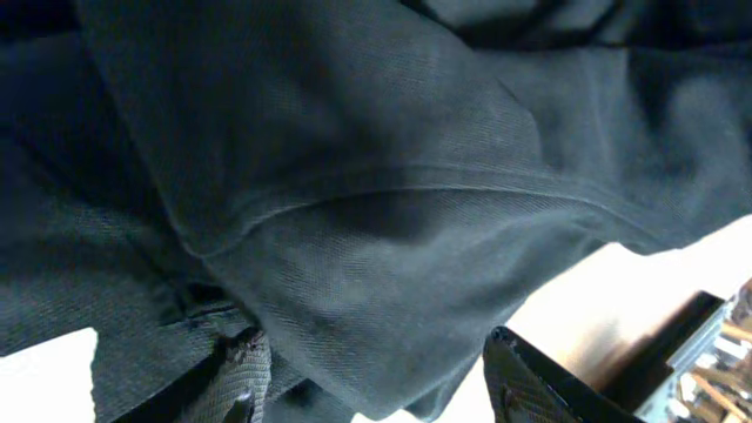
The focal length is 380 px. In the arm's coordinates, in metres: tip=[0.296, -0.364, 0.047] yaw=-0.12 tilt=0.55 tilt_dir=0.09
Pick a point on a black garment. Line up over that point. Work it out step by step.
Black garment: at (322, 170)
Spot straight below the gripper: (345, 312)
Error right in the picture: about -0.004 m
Error up in the picture: about 0.041 m
Picture right, in the arm's axes = (cos(yaw), sin(yaw)) = (cos(-0.12), sin(-0.12)) = (0.993, -0.120)
Picture up, in the arm's axes = (-sin(yaw), cos(yaw)) = (0.120, 0.993)
Move = error right * picture right + error up * picture up = -0.004 * (0.993, -0.120) + 0.041 * (0.120, 0.993) = (0.001, 0.041) m
New position = tip + move = (0.296, -0.364) + (0.001, 0.041) = (0.297, -0.323) m
Length of the move = sqrt(0.001^2 + 0.041^2) = 0.041 m
Lined up already (within 0.02 m)? 0.041 >= 0.02, so no
